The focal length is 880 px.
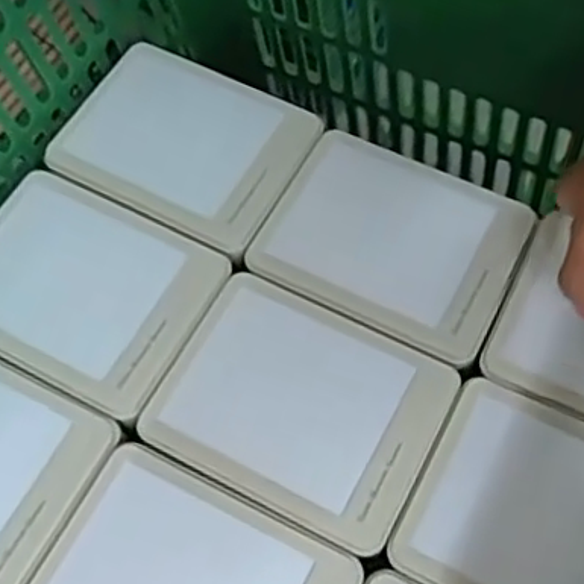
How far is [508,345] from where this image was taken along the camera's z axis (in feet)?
1.485

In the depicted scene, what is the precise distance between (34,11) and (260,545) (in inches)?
12.13

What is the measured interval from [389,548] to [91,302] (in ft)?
0.670

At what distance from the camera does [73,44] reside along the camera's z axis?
0.531 meters

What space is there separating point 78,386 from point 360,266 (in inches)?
6.27

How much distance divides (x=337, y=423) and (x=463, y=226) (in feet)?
0.425

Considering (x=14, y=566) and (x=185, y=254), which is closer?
(x=14, y=566)

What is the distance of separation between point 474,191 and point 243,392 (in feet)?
0.553

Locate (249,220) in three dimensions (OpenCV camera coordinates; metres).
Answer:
(-0.022, -0.041, 0.504)

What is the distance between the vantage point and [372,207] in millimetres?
492

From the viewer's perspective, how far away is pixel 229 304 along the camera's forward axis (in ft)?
1.591

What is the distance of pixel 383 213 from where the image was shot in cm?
49.0

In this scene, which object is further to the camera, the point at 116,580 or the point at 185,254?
the point at 185,254

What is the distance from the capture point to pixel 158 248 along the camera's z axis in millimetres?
501

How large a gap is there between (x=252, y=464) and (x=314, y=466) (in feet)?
0.101

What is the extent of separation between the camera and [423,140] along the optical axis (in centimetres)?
64.5

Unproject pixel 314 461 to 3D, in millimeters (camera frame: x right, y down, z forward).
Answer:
(13, 83, 443)

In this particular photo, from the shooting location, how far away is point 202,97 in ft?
1.785

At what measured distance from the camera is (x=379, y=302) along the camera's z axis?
47.3 centimetres

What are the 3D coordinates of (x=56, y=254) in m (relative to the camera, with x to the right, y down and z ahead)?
(-0.128, -0.022, 0.507)
